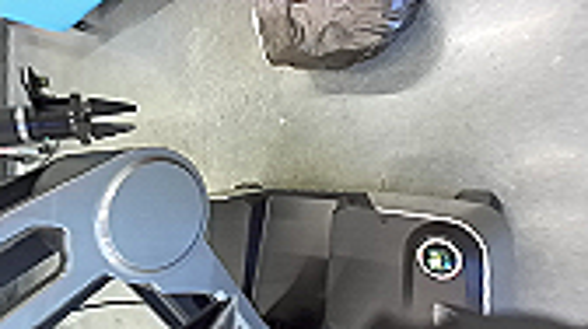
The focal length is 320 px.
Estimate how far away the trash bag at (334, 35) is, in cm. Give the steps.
True size ≈ 28.5 cm
Edges: (260, 35), (393, 35)
Size in pixels = 393 − 260 = 133 px
Distance from the camera = focal length × true size ÷ size in pixels = 320 × 28.5 ÷ 133 = 68.6 cm
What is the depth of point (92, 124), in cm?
53.5
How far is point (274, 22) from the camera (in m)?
0.68
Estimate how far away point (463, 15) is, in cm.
66.2
